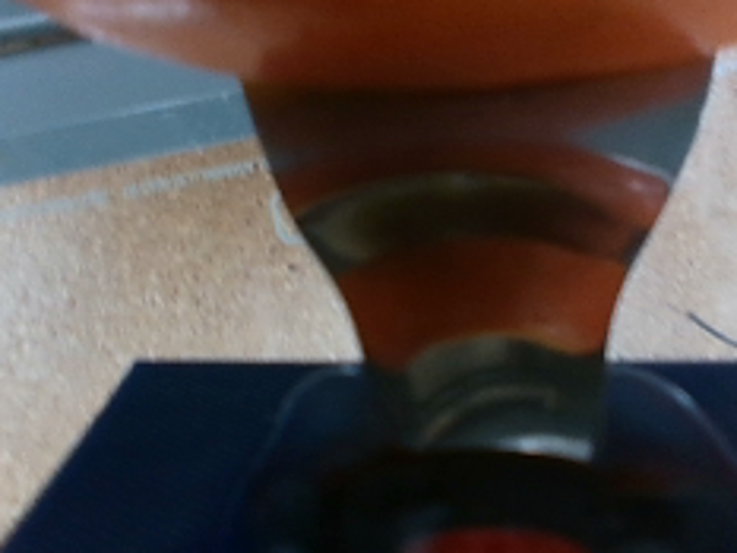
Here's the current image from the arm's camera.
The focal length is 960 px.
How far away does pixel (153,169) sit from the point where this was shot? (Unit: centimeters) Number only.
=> 24.1
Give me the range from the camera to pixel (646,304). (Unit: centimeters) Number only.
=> 26.0
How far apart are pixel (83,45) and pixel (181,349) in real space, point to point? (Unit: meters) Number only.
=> 0.101
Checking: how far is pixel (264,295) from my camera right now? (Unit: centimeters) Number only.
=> 24.9
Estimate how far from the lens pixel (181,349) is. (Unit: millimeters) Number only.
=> 248
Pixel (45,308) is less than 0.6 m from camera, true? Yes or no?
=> Yes.
